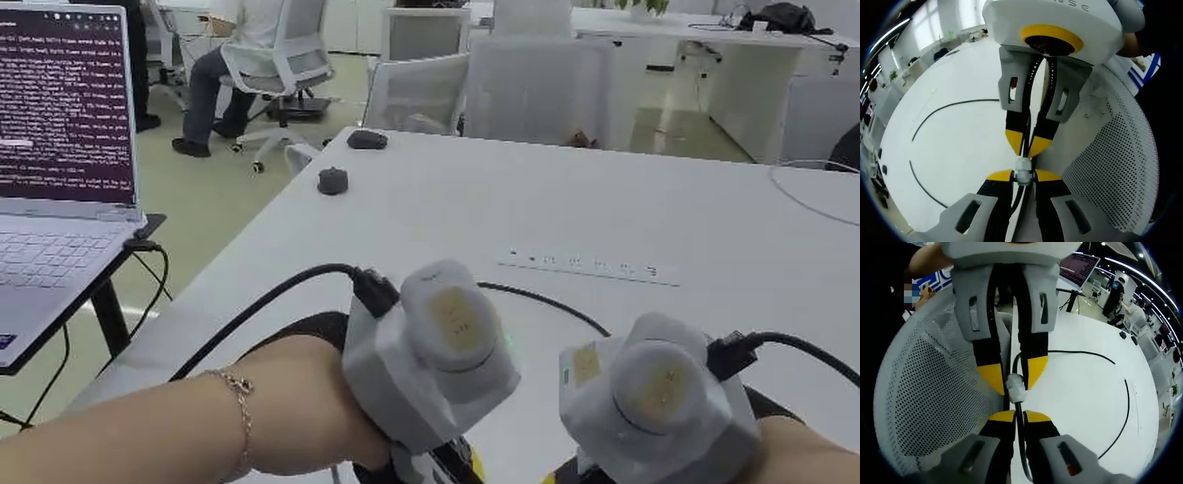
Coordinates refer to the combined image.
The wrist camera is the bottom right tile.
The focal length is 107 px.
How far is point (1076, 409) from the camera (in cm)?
23.7
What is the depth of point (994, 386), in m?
0.093
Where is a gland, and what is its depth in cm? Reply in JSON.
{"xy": [1014, 385], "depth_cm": 9.8}
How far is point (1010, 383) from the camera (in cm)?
10.1
